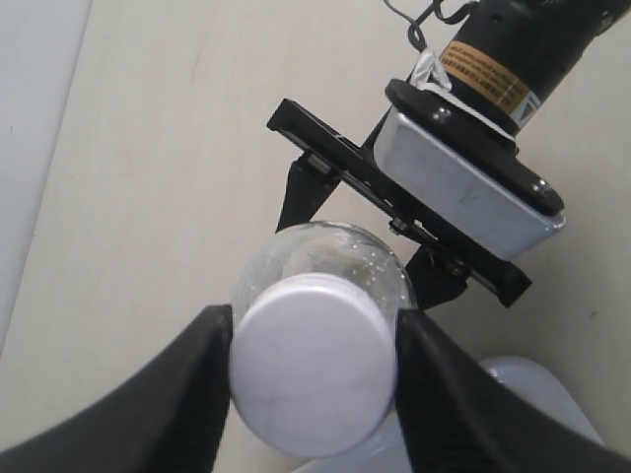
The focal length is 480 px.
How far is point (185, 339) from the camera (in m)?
0.097
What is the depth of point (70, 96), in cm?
44.8
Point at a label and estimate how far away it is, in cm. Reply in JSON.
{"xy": [465, 63], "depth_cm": 22.8}
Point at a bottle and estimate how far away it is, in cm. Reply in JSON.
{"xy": [318, 300], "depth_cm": 10.4}
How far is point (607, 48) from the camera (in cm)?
30.9
